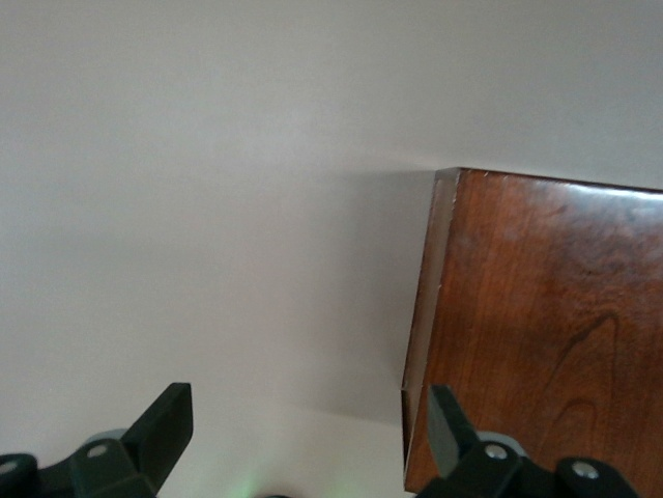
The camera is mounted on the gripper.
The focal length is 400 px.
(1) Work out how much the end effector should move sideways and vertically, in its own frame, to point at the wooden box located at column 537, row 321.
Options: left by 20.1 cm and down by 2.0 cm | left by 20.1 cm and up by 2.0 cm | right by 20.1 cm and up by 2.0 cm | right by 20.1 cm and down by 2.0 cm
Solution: right by 20.1 cm and down by 2.0 cm
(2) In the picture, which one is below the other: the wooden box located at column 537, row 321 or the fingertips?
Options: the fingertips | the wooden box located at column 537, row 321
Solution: the fingertips
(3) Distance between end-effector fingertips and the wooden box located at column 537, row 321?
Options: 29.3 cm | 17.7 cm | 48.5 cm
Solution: 29.3 cm
